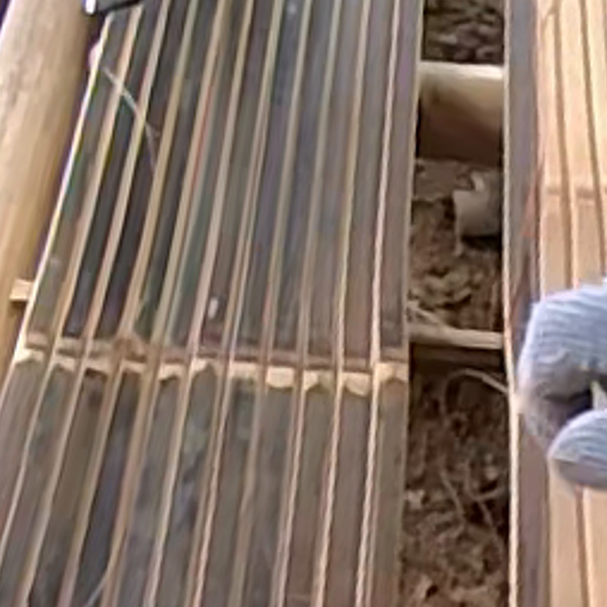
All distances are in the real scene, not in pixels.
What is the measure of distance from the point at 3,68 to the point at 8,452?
0.214 meters

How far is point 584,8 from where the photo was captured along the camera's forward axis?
0.679 meters

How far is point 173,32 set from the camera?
25.95 inches

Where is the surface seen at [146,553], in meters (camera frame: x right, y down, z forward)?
(-0.059, 0.093, 0.516)

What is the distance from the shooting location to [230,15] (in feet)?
2.166

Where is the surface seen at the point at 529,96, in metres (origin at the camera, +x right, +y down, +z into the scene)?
(0.109, -0.100, 0.642)

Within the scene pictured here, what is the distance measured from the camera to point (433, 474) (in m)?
0.911

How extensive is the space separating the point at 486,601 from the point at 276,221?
369 mm

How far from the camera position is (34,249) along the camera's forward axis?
596mm

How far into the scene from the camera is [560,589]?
516mm

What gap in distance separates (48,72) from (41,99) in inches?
0.72

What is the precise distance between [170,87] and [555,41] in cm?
19.5

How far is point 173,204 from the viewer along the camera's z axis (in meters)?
0.597

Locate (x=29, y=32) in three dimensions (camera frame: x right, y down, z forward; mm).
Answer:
(-137, -135, 661)

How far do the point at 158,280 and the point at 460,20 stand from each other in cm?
64.5

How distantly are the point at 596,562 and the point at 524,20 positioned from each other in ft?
0.936

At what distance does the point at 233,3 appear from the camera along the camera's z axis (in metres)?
0.667

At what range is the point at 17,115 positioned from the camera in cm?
63.6
